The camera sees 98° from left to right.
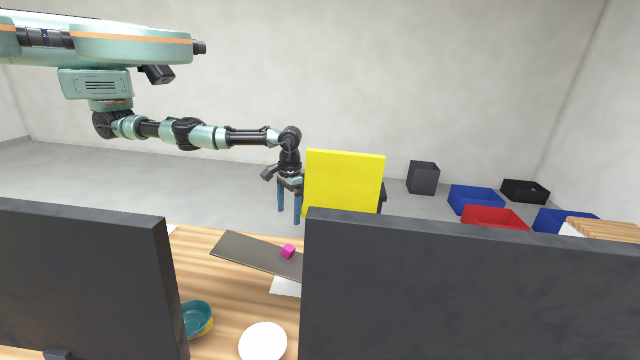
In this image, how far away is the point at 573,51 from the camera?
3.058 m

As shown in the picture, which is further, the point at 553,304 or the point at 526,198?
the point at 526,198

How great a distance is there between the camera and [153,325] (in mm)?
511

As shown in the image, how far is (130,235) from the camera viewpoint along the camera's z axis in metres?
0.430

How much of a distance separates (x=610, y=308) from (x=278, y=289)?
2.665ft

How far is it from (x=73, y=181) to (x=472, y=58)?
4702 millimetres

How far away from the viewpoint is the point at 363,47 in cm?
326.2

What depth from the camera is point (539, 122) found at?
3382 millimetres

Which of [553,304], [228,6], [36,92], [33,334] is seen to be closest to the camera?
[553,304]

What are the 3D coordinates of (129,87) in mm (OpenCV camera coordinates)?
(-570, -277, 840)

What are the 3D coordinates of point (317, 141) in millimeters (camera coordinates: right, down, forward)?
(-34, -518, 3773)

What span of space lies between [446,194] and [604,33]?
87.72 inches

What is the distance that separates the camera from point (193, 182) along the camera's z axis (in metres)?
3.323

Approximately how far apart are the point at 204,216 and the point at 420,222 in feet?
8.588

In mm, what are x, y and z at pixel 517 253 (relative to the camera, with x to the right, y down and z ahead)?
(261, 97, 371)

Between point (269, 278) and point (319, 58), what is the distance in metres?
2.972

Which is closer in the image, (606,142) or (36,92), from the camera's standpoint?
(606,142)

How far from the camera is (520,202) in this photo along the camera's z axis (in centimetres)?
343.4

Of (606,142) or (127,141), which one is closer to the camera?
(606,142)

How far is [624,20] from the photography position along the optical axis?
266.1cm

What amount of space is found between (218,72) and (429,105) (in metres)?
2.667

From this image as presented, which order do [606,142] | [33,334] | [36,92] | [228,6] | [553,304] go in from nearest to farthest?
[553,304], [33,334], [606,142], [228,6], [36,92]

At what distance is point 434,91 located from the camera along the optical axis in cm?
336.9
